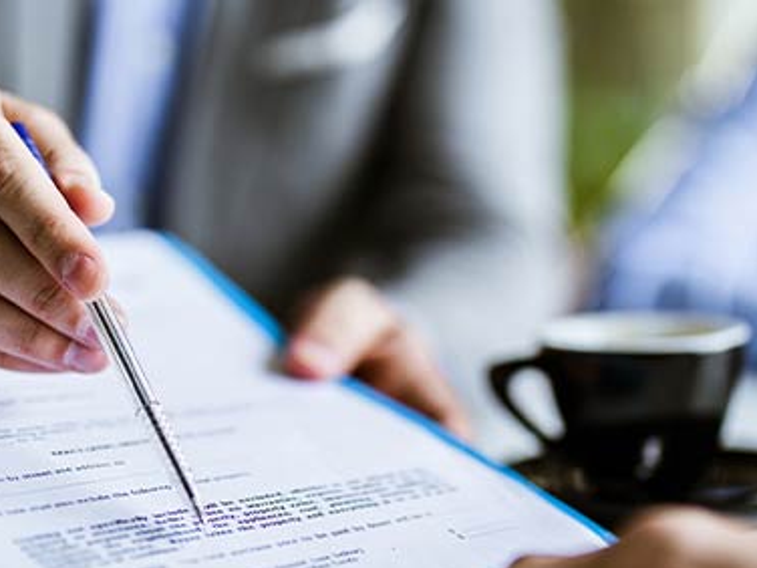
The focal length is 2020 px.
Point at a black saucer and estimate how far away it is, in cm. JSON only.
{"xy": [713, 490], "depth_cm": 83.5}
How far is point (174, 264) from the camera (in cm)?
95.4
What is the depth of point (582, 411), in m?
0.881
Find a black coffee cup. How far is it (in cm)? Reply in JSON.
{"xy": [635, 395], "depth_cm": 86.8}
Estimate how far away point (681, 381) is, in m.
0.865
